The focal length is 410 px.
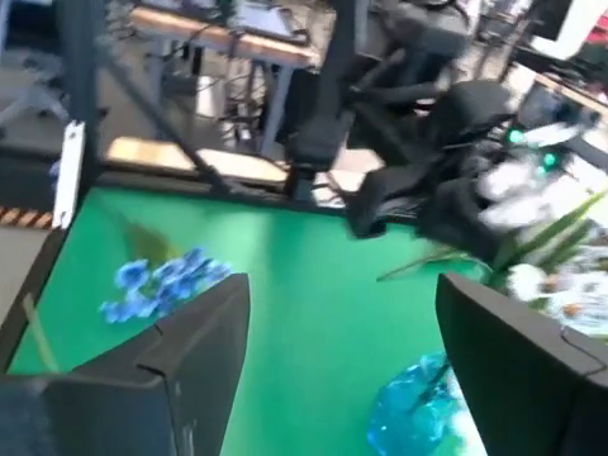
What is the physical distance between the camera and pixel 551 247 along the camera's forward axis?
24.2cm

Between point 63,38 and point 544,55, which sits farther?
point 544,55

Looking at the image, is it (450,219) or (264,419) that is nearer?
(450,219)

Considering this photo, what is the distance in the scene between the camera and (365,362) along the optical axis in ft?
1.73

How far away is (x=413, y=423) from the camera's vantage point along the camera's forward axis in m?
0.37

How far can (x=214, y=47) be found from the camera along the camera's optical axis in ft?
5.92

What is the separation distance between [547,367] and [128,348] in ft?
0.22

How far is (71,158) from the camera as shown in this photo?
60.4 centimetres

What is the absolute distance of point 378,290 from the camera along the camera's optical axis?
2.128 ft

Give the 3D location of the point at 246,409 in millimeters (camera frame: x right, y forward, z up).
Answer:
(-61, 435, -193)

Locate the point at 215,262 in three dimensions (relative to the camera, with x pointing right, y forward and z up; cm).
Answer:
(-11.5, 54.0, -4.6)

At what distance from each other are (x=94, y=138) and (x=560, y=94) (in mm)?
3863

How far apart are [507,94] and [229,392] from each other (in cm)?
31.0

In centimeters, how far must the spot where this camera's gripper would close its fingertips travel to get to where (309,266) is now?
54.6

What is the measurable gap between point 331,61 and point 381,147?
291 millimetres

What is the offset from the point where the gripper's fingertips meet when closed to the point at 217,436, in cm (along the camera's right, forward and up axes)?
(-2.8, -2.9, -2.3)

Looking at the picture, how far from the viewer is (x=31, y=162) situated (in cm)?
65.8

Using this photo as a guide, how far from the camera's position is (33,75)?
227.8 centimetres

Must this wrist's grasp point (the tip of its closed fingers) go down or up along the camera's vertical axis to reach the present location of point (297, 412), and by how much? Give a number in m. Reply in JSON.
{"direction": "down", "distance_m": 0.183}

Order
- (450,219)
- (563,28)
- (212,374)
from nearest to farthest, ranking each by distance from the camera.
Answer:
(212,374), (450,219), (563,28)

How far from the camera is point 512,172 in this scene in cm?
29.5

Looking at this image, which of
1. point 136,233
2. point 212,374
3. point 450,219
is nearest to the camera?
point 212,374

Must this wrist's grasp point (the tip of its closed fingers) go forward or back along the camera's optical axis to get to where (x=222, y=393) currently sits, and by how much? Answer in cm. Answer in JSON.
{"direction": "back", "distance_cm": 2.8}

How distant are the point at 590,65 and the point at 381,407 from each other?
408.4 centimetres

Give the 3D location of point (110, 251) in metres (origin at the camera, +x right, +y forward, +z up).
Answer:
(-0.266, 0.564, -0.032)

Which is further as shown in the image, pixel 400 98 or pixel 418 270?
pixel 418 270

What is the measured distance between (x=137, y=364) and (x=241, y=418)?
40.6 centimetres
